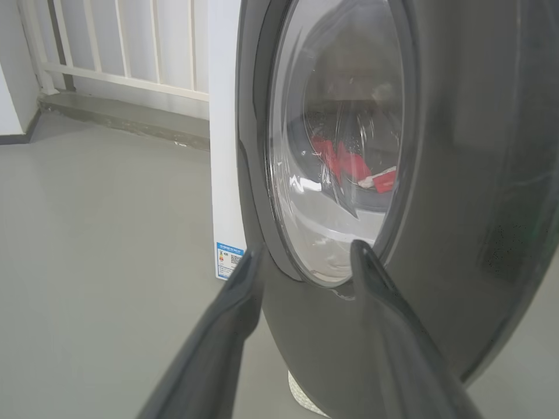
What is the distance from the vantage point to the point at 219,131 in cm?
51.6

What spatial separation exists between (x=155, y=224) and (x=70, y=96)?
100.7 cm

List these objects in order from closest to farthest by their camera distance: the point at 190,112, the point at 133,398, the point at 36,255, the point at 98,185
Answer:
the point at 133,398
the point at 36,255
the point at 98,185
the point at 190,112

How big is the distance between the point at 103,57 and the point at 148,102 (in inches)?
9.23

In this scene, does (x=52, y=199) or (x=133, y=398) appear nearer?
(x=133, y=398)

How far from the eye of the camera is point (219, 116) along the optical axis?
1.646 ft

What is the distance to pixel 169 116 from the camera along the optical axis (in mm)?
1345

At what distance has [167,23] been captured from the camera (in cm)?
115.5

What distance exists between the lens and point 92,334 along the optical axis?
1.827 feet

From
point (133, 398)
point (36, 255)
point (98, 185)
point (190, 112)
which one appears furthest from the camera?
point (190, 112)

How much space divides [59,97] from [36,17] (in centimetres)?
31.7

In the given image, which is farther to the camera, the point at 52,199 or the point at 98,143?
the point at 98,143

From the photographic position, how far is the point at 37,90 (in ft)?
4.29

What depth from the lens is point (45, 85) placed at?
1359 millimetres

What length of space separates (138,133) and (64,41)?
1.560 feet

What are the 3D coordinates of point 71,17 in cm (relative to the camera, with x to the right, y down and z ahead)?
(-84.6, -78.2, 122.7)

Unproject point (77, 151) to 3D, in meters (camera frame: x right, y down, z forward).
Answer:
(-0.754, -0.218, 1.134)

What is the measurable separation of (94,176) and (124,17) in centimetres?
66.9

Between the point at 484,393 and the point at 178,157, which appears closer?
the point at 484,393

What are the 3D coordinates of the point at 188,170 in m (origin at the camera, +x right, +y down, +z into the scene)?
(-0.347, -0.147, 1.140)

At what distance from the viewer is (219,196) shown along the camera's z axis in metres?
0.58

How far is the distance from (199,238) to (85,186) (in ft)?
1.44

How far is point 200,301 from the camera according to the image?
2.144 ft
